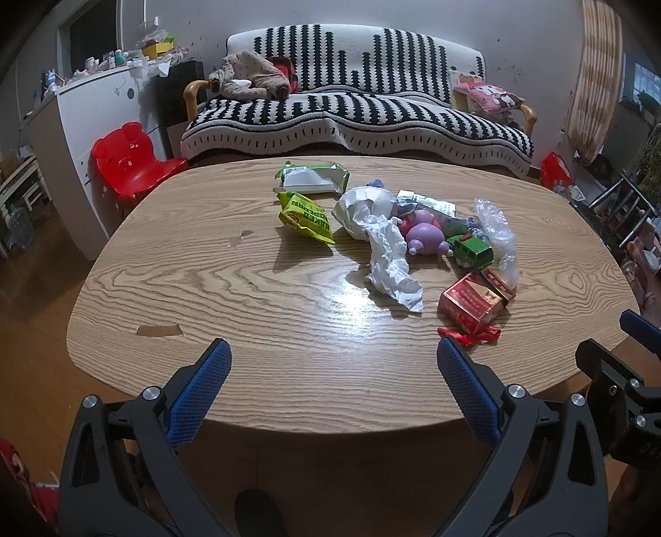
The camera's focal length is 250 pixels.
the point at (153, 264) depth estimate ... 12in
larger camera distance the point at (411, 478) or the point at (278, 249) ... the point at (411, 478)
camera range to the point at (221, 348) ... 4in
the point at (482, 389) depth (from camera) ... 3in
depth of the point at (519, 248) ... 14in
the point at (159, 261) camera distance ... 12in
